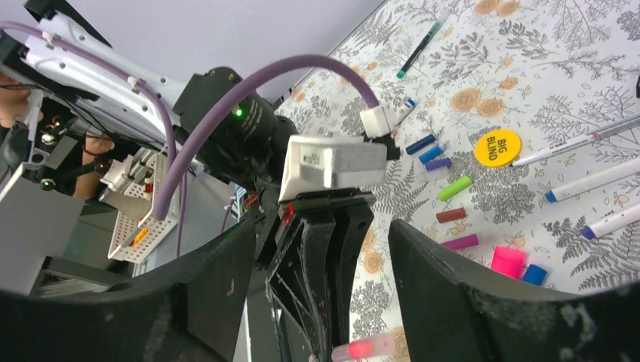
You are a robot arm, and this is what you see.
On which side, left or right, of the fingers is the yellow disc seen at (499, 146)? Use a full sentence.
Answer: With respect to the fingers, the yellow disc seen at (499, 146) is located on the right.
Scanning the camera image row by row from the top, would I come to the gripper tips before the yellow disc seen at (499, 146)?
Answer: No.
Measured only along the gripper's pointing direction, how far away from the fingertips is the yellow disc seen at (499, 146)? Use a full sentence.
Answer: Along the tool axis, the yellow disc seen at (499, 146) sits beyond the tool tip by 19.5 cm.
